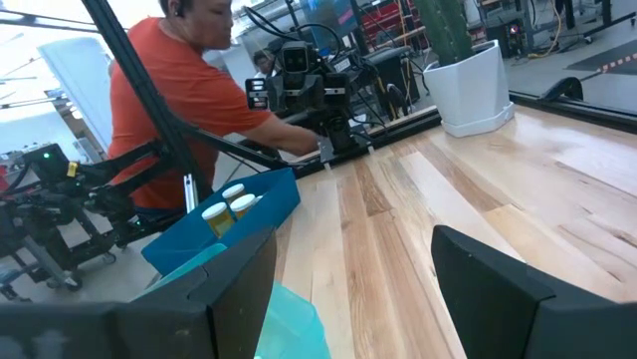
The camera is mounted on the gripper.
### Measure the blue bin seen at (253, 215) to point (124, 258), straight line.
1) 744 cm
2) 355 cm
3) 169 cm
2

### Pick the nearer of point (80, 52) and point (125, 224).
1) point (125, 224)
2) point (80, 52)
1

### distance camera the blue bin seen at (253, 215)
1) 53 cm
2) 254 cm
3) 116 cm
1

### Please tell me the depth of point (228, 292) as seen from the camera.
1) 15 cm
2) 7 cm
2

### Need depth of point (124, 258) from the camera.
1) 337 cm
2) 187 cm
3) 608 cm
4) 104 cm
1

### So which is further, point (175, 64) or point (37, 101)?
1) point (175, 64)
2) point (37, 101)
2

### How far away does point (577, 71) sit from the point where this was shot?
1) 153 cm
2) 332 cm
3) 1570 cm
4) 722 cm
2

